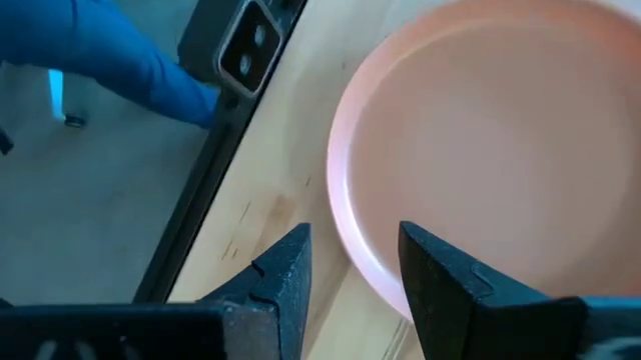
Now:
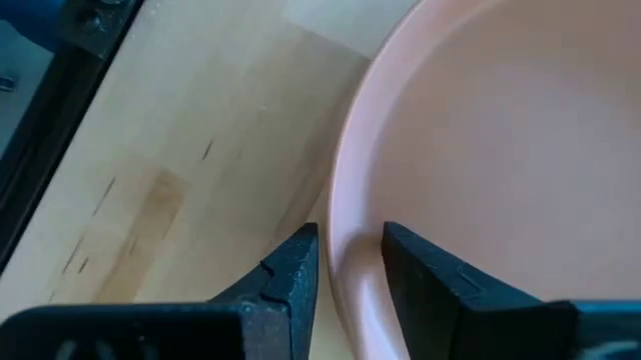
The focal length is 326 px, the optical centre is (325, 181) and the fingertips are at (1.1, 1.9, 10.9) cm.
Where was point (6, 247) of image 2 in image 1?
[189, 244]
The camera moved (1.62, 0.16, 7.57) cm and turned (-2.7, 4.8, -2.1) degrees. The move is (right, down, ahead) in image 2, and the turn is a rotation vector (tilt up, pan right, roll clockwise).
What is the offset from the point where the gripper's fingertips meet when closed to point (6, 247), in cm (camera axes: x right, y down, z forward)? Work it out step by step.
Same point in image 1: (189, 244)
Lens distortion: small
With the camera's turn undone = (189, 244) rotated by (2.7, -4.8, 2.1) degrees = (155, 225)
Parallax in x = 155 - 6 = 149 px
Pixels from centre = 155 - 325 = -170 px
Depth = (focal length × move right - pixels from centre × move ahead) / parallax = (326 × 1.62 - (-170) × 7.57) / 149 = (528.12 - (-1286.9)) / 149 = 1815.02 / 149 = 12.2 cm
Right of the camera ≈ -12.1 cm
Down from the camera ≈ 2.5 cm
Offset = (right, down, depth) - fingertips = (-12.1, 2.5, 12.2) - (1.1, 1.9, 10.9) = (-13.2, 0.6, 1.3) cm
If I closed now, would that point be between the fingertips? no
